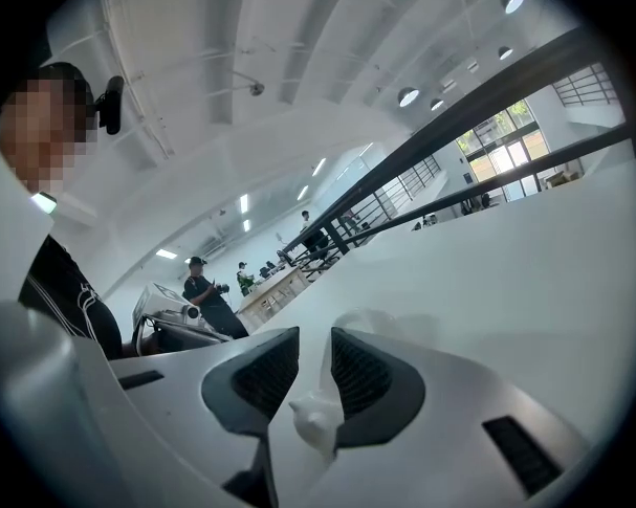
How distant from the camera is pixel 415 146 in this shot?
1.353 ft

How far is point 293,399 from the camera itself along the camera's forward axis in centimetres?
19.6

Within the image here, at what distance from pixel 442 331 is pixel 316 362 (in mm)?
211

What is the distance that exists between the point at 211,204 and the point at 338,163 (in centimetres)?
479.2

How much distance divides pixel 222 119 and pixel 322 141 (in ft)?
6.883

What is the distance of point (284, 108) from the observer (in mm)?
2735

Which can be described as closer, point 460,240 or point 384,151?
point 460,240

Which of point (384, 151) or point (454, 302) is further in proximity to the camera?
point (384, 151)

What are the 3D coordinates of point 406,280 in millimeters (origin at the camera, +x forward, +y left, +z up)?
(309, -185, -55)

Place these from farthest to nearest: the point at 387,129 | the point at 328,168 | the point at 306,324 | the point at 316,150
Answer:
the point at 328,168 > the point at 387,129 > the point at 316,150 > the point at 306,324

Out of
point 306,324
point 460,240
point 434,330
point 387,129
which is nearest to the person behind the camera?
point 434,330

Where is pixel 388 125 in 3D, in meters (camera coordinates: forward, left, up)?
(4.105, -2.298, 4.187)

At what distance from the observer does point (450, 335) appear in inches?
5.74

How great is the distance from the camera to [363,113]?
143.99 inches

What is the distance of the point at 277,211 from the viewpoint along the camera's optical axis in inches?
210.99

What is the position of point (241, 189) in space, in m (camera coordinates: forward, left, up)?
(2.457, 1.308, 1.121)

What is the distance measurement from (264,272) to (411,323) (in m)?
5.245

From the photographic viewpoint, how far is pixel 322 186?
223.64 inches

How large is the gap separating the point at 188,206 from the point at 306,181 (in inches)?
164.00

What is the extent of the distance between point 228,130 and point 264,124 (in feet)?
2.365

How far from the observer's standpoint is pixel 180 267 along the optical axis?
4456 mm

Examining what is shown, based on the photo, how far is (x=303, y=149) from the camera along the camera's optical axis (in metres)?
2.926
